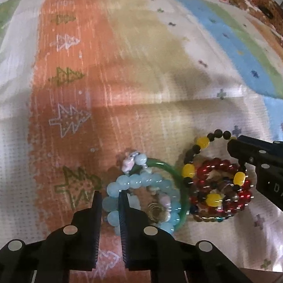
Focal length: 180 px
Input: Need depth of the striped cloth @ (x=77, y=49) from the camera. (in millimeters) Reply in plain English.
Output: From where the picture was taken, the striped cloth @ (x=77, y=49) is about 202 mm away.
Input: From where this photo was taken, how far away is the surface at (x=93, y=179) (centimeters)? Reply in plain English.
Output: The range from the camera to the surface at (x=93, y=179) is 15 cm.
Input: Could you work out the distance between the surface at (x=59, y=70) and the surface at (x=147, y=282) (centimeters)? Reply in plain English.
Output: The distance separating the surface at (x=59, y=70) and the surface at (x=147, y=282) is roughly 24 cm.
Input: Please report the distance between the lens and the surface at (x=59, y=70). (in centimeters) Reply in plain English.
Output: The surface at (x=59, y=70) has a depth from the camera of 18 cm.
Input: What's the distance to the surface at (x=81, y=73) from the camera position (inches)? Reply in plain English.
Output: Relative to the camera, the surface at (x=81, y=73) sits at a depth of 7 in.
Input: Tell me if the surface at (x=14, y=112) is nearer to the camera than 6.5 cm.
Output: nope
